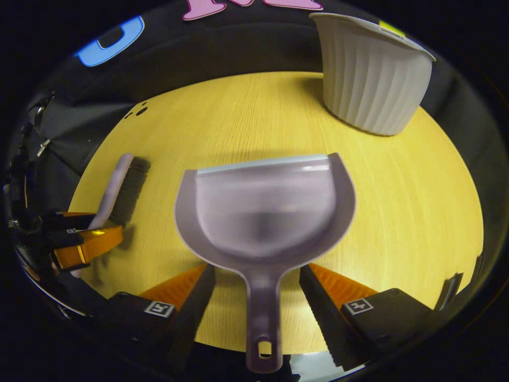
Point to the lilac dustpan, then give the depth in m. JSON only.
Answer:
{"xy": [266, 212], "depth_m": 0.175}

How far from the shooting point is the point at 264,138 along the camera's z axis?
24.4 centimetres

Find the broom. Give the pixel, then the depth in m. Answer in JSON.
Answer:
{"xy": [118, 186], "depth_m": 0.199}

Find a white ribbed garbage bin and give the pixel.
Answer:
(369,74)

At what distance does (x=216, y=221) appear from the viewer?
0.177 m

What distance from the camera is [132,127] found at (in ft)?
1.199

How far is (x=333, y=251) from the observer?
14.9 cm

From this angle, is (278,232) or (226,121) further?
(226,121)

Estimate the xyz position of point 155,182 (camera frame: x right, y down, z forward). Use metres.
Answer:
(-0.157, -0.016, 0.237)

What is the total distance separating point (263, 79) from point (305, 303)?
550mm

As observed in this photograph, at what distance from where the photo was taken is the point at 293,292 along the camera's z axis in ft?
0.444

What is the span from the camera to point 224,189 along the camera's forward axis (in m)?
0.189

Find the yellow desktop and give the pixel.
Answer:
(417, 201)

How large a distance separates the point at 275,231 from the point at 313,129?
7.45 inches

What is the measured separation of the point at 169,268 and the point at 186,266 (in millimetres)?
24

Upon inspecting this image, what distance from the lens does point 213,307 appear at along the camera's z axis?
0.450ft

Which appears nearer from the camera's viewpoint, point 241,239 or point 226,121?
point 241,239

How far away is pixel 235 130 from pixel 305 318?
1.012 feet

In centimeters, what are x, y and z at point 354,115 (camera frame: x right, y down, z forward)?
(15.9, -13.7, 21.0)

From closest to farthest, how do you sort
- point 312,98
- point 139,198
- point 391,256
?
point 391,256 < point 139,198 < point 312,98

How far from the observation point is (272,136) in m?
0.245
